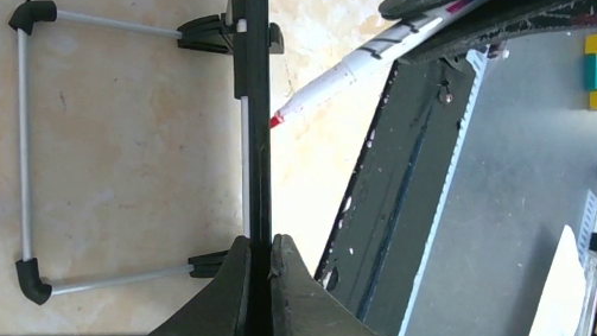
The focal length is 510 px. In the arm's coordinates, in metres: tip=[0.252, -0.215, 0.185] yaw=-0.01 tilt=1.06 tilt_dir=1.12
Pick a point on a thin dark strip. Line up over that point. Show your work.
Thin dark strip: pixel (256, 75)
Spot straight below the gripper: (77, 225)
Offset right in the picture: about -0.013 m (measured in the arm's xy plane; from this camera angle, the point appears right of the landing spot)
Offset up in the picture: about 0.046 m
Picture right, in the arm's axes = (cos(yaw), sin(yaw)) = (cos(-0.01), sin(-0.01)) = (1.000, -0.010)
Picture up, in the arm's axes = (-sin(yaw), cos(yaw)) = (0.010, 1.000)
Move = offset right * picture right + offset up * picture up = -0.013 * (1.000, -0.010) + 0.046 * (0.010, 1.000) = (-0.013, 0.046) m
Goal = tip + move = (0.252, -0.215) + (-0.013, 0.046) = (0.239, -0.169) m
Length of the move = sqrt((-0.013)^2 + 0.046^2) = 0.048 m
Lined up already (within 0.02 m)? 0.048 >= 0.02, so no
